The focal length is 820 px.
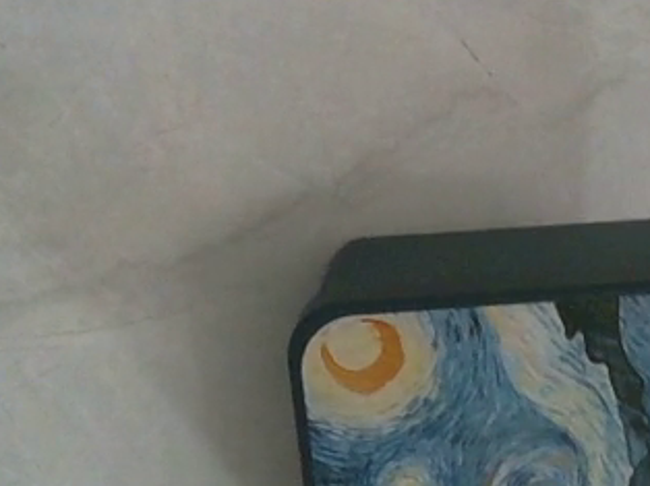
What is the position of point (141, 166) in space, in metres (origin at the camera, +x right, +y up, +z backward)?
(-0.053, 0.022, -0.243)

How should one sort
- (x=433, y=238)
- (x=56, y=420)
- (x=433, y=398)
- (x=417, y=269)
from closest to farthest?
(x=433, y=398) → (x=417, y=269) → (x=56, y=420) → (x=433, y=238)

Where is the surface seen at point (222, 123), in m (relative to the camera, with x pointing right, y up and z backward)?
(-0.030, 0.036, -0.249)

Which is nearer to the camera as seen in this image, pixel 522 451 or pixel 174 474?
pixel 522 451

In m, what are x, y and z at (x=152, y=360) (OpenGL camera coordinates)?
(-0.052, -0.036, -0.255)

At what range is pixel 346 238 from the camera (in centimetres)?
27.1

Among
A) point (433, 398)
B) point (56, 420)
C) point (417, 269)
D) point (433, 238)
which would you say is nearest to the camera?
point (433, 398)

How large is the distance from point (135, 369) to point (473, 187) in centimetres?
12.8

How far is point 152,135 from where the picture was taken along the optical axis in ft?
0.794

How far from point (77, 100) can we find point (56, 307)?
0.059 metres

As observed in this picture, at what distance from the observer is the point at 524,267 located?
21.5cm

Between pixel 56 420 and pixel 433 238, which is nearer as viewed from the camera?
pixel 56 420

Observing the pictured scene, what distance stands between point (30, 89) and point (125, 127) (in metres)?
0.026

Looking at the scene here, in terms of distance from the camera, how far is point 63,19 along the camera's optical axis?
0.748ft

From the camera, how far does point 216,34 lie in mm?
243

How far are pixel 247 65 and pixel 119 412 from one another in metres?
0.112

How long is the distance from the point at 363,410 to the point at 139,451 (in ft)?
0.306

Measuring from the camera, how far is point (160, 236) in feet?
0.815

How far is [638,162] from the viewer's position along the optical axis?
0.311 meters

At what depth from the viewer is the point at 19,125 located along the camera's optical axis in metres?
0.229

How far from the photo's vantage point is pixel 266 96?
25.2 centimetres

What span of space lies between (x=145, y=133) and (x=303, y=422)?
9.8 centimetres

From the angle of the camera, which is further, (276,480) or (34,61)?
(276,480)
